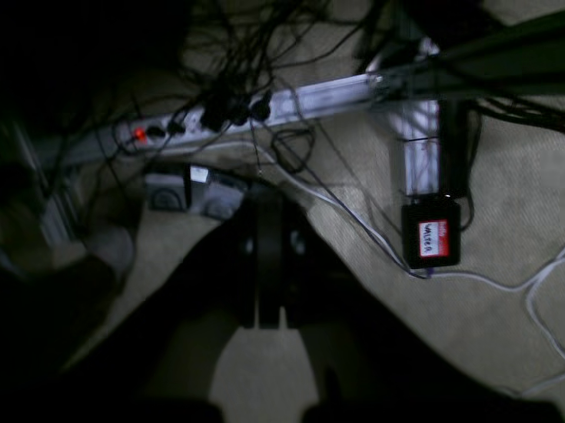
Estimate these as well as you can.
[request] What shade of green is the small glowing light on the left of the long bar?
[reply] It isn't green; it's red.
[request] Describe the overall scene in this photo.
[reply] A dimly lit, cluttered area is seen from above, with a long metallic bar running across it and many tangled cables. Dark gripper parts reach in from the bottom, over a plain greyish-brown surface. A small black box with a red and white label sits on the right, with a pale cable running past it.
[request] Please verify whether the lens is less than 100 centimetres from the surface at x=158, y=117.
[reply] yes
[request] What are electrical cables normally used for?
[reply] They carry power or signals between devices.
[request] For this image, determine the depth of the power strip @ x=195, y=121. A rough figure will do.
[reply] Roughly 58 centimetres from the viewpoint.
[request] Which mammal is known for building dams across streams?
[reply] The beaver
